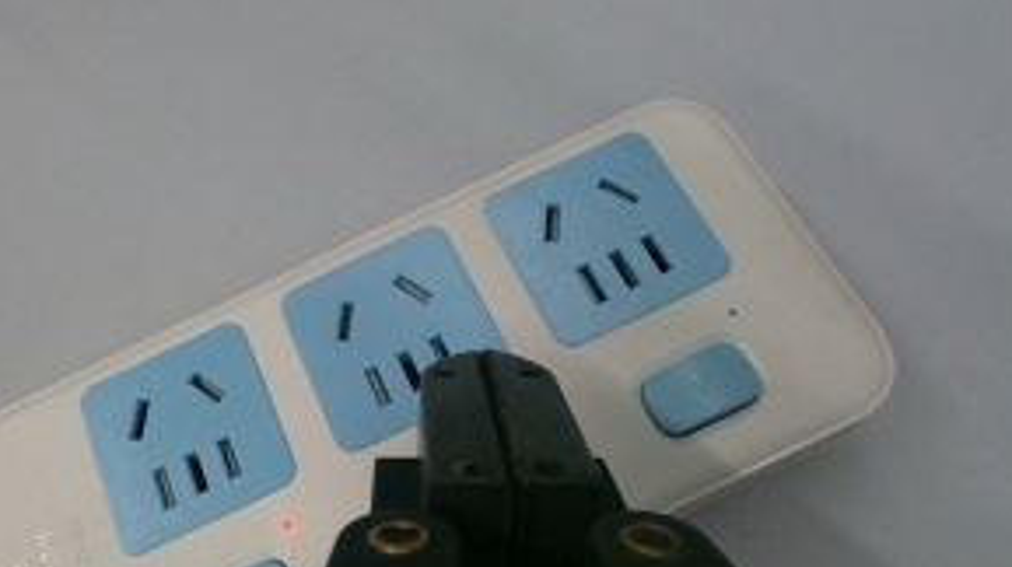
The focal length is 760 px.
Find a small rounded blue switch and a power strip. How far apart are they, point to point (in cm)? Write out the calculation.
Small rounded blue switch: pixel (705, 386), depth ≈ 12.5 cm
Power strip: pixel (152, 495), depth ≈ 13.4 cm
Difference in the image plane ≈ 9.6 cm
Depth difference = 13.4 - 12.5 = 0.9 cm
Total distance = √(difference in the image plane² + depth difference²) = √(9.6² + 0.9²) = 9.6 cm
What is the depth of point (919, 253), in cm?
15.6
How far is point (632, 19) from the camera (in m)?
0.186
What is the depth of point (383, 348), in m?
0.136
